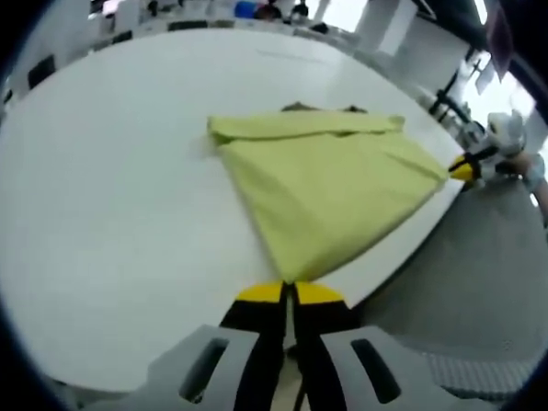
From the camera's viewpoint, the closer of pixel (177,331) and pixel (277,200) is pixel (177,331).
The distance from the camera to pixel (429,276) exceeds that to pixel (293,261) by 3.3 cm.
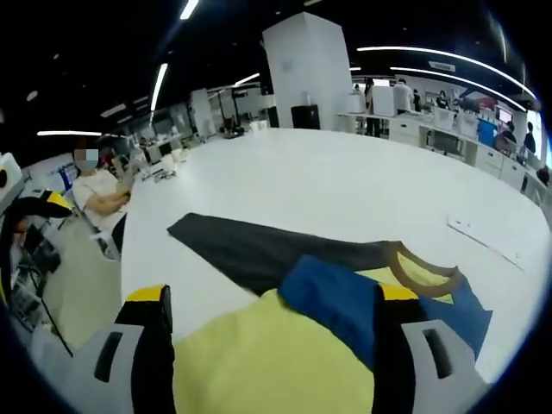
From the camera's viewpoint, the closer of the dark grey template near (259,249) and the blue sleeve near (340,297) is the blue sleeve.
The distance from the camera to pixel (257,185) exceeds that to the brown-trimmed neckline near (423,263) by 31.8 cm.
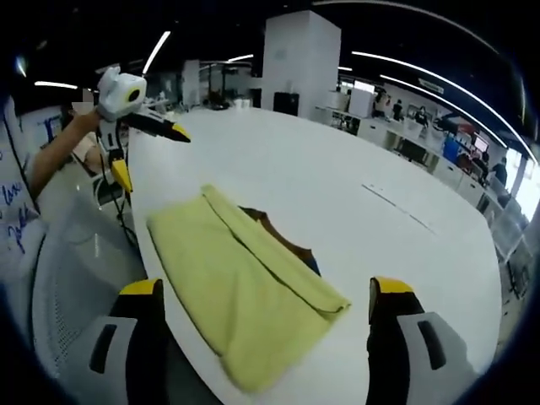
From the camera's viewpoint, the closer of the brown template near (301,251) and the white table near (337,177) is the brown template.
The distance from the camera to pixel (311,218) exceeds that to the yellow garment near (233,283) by 12.8 cm.
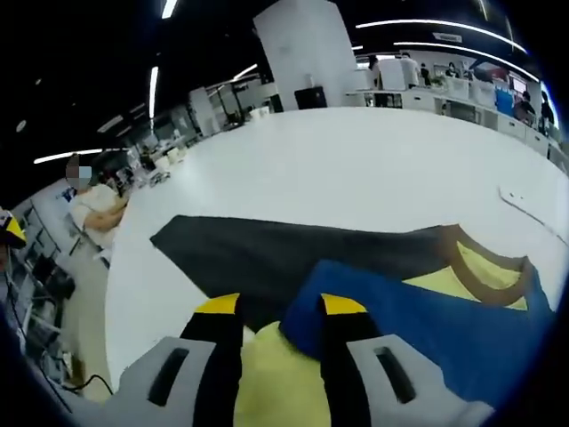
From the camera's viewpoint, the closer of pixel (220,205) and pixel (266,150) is pixel (220,205).
